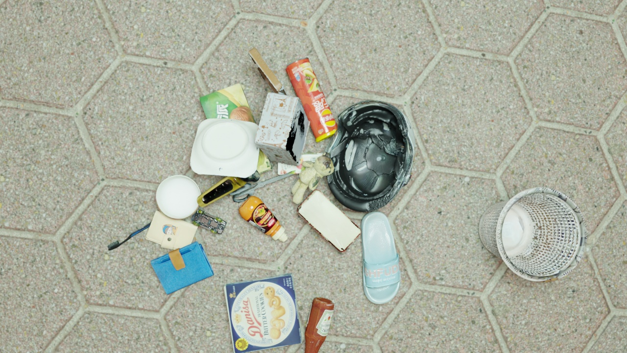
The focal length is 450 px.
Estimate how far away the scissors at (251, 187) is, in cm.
116.6
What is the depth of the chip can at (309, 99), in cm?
119.0
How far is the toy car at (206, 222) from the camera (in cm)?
117.7
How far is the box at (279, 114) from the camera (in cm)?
110.1
